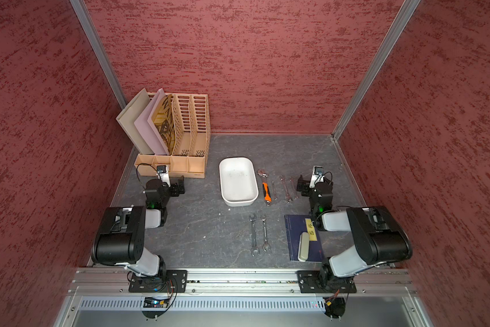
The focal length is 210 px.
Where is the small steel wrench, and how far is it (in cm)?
(281, 179), 103.8 cm
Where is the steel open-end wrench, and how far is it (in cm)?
(252, 217), 91.3 cm
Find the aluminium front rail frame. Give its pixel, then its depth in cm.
(217, 298), 74.0 cm
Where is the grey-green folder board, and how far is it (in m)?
(127, 119), 0.890 m
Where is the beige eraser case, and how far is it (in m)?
(303, 254), 0.776 m
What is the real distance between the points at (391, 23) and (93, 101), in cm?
123.7
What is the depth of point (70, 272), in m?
0.739
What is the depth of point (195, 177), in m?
1.026
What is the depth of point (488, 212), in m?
0.539
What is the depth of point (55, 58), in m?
0.670
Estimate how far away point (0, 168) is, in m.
0.511
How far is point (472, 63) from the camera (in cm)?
57.6
